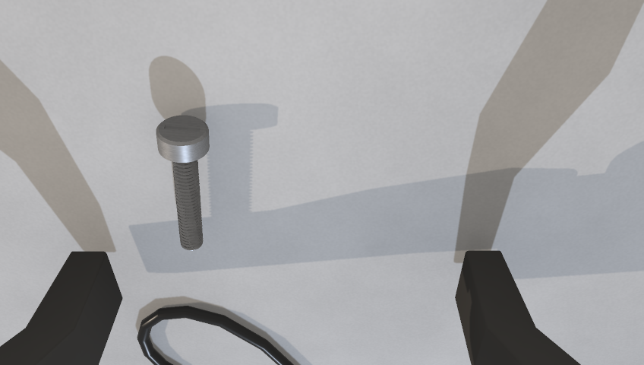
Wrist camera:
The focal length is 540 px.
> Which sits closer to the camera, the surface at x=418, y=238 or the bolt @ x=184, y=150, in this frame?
That's the bolt @ x=184, y=150.
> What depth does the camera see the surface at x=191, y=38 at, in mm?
113 millimetres from the camera.
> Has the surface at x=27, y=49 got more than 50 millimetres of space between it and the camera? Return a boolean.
true
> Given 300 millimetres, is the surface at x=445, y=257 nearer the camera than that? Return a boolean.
true
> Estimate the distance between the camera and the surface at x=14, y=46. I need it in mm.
It's 115 millimetres away.
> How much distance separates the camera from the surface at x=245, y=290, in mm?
It's 166 millimetres away.
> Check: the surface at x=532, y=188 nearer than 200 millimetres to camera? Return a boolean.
true
